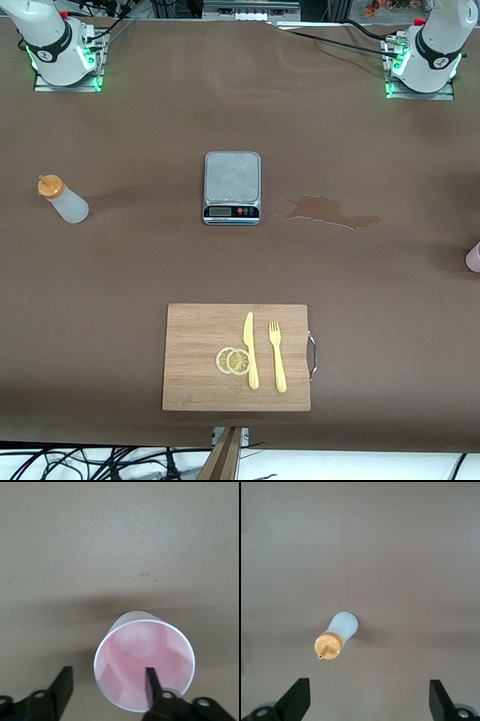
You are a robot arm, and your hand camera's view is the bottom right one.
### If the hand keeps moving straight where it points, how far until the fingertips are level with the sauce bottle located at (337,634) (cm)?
25.1 centimetres

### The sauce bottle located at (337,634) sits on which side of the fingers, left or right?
left

